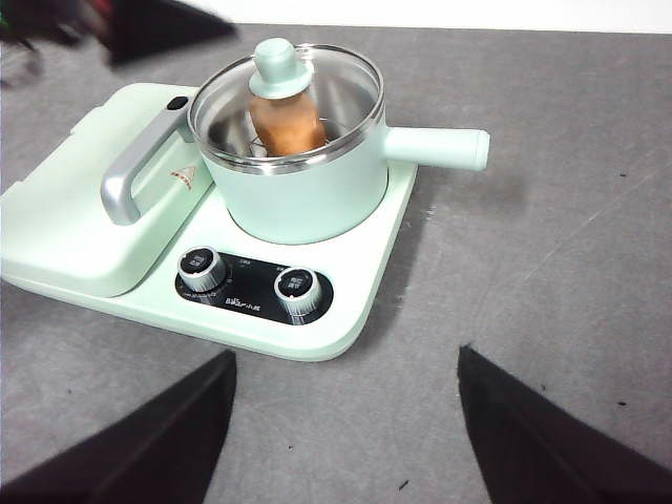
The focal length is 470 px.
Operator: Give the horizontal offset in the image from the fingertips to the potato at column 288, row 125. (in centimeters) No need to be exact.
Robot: Left by 4 centimetres
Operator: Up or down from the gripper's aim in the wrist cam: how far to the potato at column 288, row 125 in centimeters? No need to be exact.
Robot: Up by 3 centimetres
